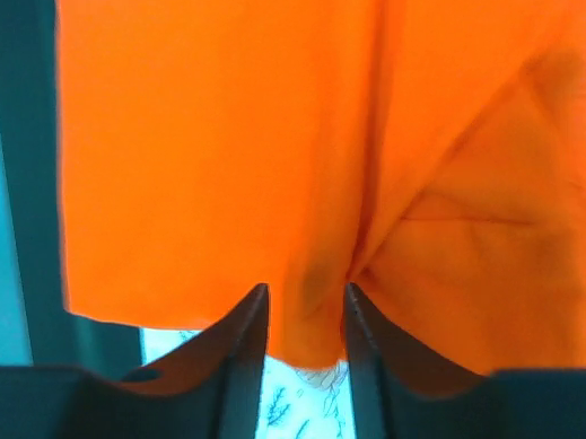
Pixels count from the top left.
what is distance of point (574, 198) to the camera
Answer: 13.6 cm
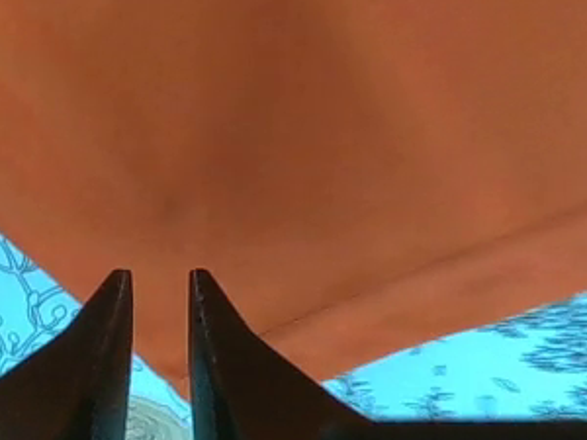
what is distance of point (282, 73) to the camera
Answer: 13.2 cm
